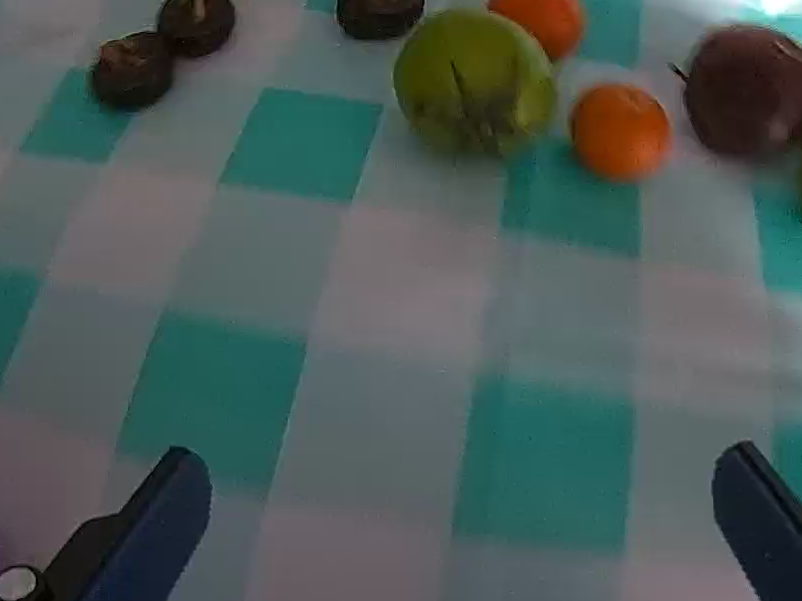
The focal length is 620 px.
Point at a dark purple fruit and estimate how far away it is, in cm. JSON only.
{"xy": [756, 91], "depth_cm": 22.5}
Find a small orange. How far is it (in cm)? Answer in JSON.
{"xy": [617, 127], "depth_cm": 22.8}
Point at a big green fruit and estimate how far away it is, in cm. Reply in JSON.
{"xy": [474, 82], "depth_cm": 20.8}
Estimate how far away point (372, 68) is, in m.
0.265
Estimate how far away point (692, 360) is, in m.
0.212
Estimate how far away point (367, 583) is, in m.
0.166
